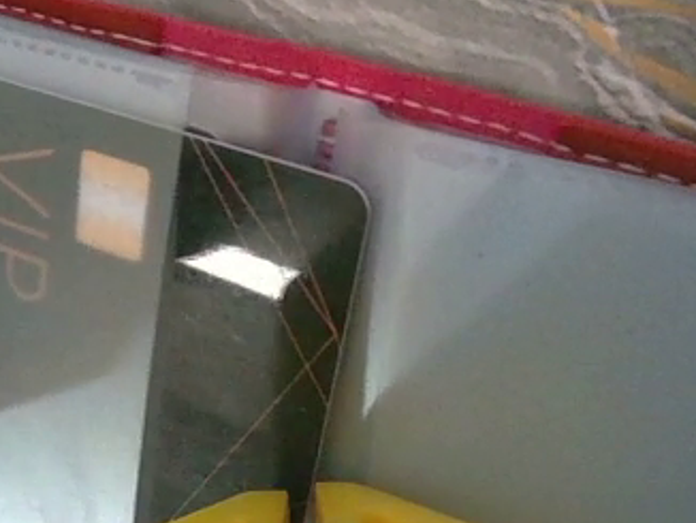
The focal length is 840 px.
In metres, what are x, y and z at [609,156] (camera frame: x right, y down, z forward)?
(0.023, -0.009, 0.076)

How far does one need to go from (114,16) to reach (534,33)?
0.154ft

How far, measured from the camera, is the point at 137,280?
9.7 centimetres

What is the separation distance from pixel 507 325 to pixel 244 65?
0.038 meters

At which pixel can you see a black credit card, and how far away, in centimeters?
(248, 338), 9.3 centimeters

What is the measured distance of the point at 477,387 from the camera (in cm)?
8.6

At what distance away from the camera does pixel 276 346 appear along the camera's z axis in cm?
9.2

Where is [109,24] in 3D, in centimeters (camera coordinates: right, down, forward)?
(-2.7, -2.7, 9.2)

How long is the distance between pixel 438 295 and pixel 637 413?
0.021 meters

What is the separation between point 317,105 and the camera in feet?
0.277

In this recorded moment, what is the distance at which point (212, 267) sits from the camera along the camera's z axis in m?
0.092

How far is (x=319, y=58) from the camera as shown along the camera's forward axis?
84 mm

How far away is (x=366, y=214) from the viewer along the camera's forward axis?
8.4 cm

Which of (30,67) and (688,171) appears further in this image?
(30,67)

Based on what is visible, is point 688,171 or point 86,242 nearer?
point 688,171

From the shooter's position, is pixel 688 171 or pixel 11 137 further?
pixel 11 137

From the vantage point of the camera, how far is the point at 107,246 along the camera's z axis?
9.7cm
